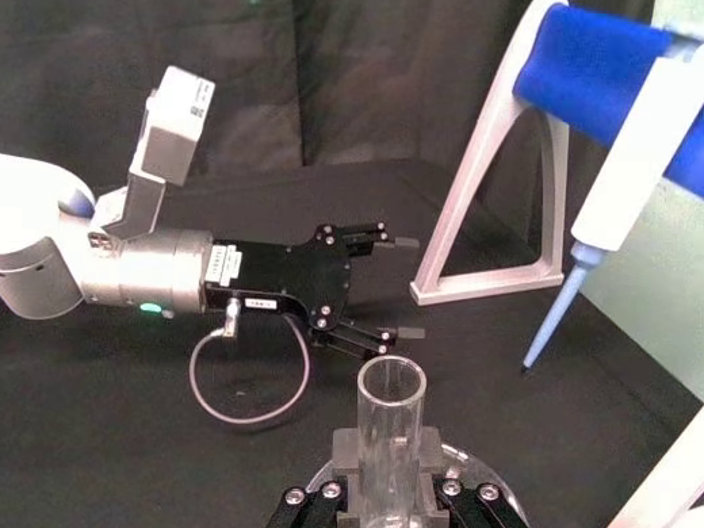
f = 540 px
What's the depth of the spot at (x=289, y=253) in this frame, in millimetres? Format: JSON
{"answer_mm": 371}

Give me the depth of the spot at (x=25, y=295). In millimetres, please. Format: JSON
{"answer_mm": 342}

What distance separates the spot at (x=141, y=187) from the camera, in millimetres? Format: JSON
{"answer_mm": 277}

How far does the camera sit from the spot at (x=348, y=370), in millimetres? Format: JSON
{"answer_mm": 445}

